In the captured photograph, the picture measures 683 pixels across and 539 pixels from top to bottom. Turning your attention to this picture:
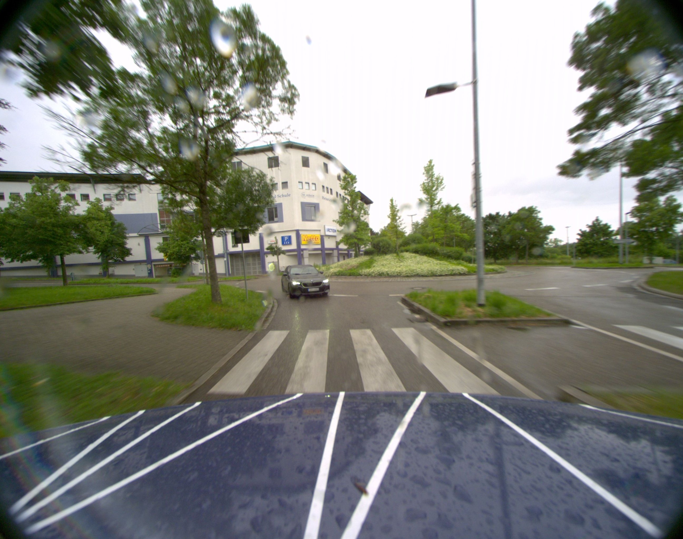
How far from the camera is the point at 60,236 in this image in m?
20.3

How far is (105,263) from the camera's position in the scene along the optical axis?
37.7m

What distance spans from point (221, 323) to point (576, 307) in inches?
412

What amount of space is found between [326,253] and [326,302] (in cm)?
4006

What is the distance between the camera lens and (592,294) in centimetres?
903

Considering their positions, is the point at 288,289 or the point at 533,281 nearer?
the point at 288,289

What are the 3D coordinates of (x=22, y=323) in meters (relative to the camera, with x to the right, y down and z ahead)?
(-9.17, 1.47, 6.87)

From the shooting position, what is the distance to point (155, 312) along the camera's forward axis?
27.6 ft

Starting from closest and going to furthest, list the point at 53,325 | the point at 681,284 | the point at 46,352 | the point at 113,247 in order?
the point at 46,352 → the point at 53,325 → the point at 681,284 → the point at 113,247

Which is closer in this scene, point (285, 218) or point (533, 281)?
point (533, 281)

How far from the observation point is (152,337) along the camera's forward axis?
5.79 metres

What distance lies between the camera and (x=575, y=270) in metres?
20.1

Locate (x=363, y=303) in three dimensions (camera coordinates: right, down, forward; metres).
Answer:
(0.81, 1.20, 9.37)

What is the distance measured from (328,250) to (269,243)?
11.5 meters

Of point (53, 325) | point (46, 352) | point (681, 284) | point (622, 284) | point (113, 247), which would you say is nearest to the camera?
point (46, 352)

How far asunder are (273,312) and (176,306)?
11.5ft

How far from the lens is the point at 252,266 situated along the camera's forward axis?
47140 millimetres

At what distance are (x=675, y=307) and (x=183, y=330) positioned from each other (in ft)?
45.0

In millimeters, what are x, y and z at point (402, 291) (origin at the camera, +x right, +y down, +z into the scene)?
(2828, 931, 11427)

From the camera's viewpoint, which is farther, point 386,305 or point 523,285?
point 523,285

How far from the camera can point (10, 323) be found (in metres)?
6.81

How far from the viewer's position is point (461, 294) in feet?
29.2

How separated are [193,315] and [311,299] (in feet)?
16.4
